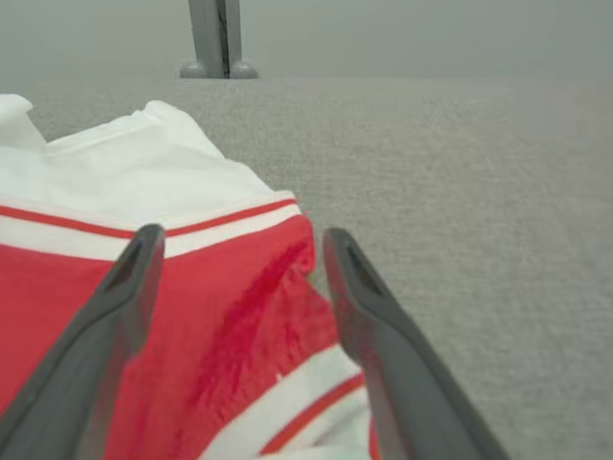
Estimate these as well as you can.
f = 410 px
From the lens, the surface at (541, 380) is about 0.13 m away.
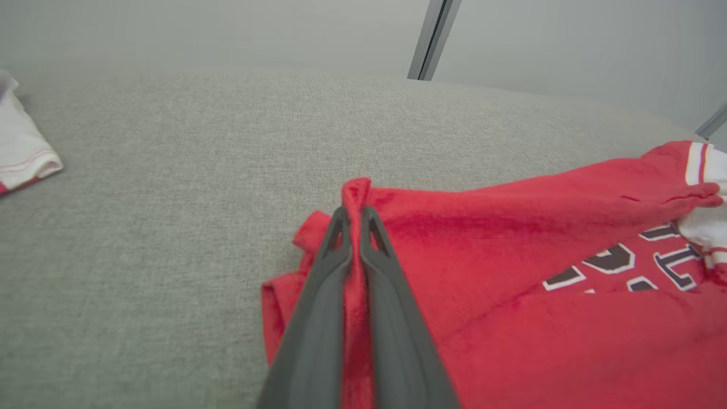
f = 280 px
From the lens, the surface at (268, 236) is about 0.15 m away.
